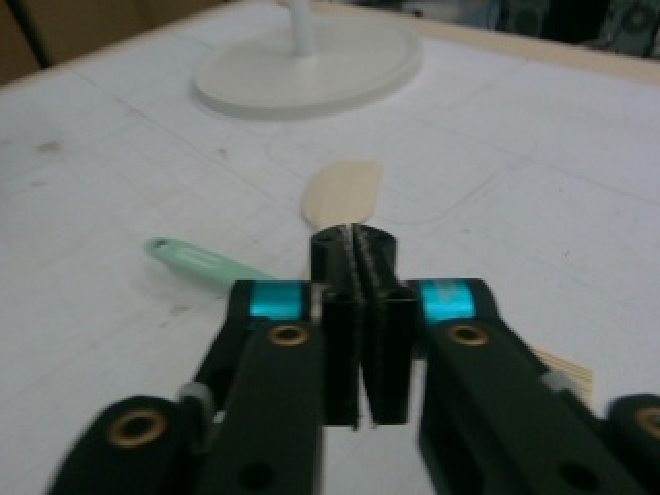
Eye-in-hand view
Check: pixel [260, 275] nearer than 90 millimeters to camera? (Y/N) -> N
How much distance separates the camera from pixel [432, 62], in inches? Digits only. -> 15.4
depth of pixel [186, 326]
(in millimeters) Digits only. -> 204
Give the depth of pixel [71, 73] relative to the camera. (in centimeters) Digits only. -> 47.7
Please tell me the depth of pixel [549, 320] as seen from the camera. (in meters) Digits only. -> 0.191
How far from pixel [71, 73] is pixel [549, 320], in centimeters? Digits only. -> 52.4
